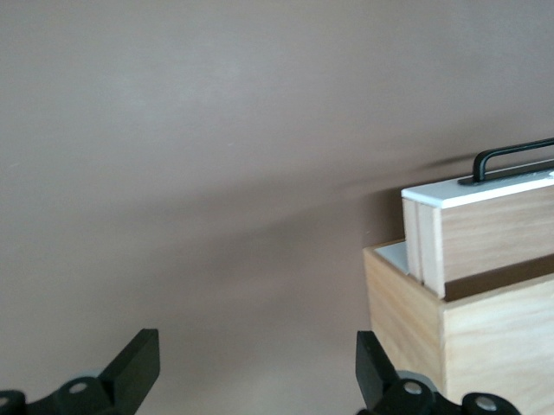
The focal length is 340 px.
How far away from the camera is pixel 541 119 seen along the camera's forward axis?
55.9cm

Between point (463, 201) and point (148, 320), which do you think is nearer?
point (463, 201)

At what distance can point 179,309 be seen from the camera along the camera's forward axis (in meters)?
0.515

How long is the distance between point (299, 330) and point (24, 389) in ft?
1.388

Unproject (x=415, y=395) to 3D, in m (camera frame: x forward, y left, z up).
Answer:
(0.099, -0.041, -0.055)

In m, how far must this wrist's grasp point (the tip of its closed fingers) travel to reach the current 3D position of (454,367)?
0.312

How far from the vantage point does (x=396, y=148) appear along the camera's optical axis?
1.712ft

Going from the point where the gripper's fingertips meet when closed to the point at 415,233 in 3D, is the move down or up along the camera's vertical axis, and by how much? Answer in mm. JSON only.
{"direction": "up", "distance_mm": 35}

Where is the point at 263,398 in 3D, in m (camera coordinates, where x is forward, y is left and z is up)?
(0.583, 0.028, -0.327)

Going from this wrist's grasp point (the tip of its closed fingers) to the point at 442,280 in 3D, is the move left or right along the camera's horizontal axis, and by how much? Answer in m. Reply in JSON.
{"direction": "right", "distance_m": 0.196}

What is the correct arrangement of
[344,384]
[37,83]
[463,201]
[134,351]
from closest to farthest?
[134,351], [463,201], [37,83], [344,384]

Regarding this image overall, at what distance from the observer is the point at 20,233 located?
44.6cm

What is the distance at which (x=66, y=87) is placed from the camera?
416mm

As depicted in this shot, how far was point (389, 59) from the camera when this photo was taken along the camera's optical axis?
487mm

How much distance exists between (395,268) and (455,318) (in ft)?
0.398

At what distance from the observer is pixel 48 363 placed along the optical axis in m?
0.496

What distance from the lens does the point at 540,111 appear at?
555 millimetres

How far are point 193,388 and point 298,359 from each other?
0.593ft

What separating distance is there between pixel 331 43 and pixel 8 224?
0.502 meters

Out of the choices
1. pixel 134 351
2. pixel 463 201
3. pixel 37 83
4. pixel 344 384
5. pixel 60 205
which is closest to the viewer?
pixel 134 351

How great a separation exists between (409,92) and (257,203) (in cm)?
28.4

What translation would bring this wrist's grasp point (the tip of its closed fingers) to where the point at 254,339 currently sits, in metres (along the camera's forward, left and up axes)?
(0.387, 0.032, -0.149)

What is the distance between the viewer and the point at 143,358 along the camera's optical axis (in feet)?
0.440

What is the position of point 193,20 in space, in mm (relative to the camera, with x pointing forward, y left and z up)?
(426, 110, 245)

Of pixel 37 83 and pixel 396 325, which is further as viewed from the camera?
pixel 396 325

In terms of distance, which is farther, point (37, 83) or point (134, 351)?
point (37, 83)

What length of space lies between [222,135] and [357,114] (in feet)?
0.664
